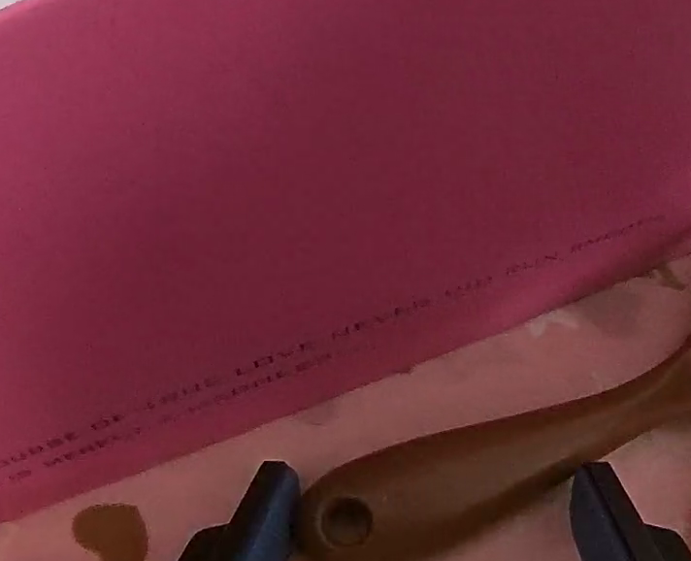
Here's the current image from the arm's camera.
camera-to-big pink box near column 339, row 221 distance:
85 millimeters
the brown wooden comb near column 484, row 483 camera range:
108 millimeters
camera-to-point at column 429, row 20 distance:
62 millimeters
